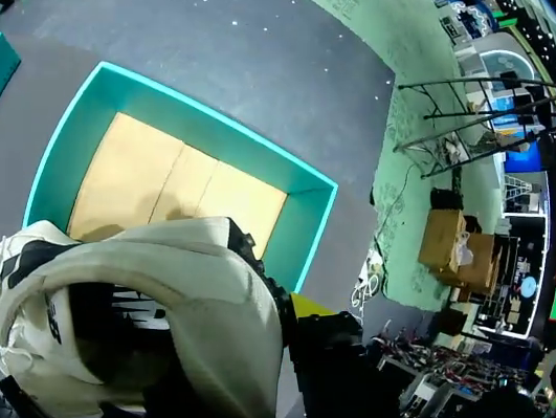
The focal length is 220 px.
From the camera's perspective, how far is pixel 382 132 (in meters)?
1.75

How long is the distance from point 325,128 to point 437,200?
1652mm

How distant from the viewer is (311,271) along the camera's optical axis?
1.522 feet

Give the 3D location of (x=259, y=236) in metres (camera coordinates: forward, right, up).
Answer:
(0.400, -0.034, -0.049)

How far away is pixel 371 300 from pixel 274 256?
1658mm

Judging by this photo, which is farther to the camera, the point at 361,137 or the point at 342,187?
the point at 361,137

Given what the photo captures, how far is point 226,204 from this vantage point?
1.225 feet

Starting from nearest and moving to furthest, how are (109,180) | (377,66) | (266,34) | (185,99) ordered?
(185,99) → (109,180) → (266,34) → (377,66)

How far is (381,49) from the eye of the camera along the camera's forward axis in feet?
5.87

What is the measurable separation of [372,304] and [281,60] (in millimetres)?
2050

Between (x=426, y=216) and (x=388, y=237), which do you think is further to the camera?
(x=426, y=216)

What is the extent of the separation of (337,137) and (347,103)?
0.35 m

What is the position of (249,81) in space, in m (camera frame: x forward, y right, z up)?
(1.225, -0.171, 0.804)

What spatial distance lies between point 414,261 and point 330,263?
6.513 ft

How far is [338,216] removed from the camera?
49.3 centimetres

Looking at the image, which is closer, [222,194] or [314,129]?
[222,194]

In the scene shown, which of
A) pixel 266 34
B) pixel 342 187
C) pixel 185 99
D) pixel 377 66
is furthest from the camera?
pixel 377 66

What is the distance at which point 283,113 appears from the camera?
1323 millimetres

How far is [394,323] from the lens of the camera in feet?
6.10

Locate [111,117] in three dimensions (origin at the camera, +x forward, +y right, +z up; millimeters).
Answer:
(270, -275, 155)

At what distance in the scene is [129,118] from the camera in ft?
0.96

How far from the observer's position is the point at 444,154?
234.7cm

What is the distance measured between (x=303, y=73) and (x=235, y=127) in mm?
1479
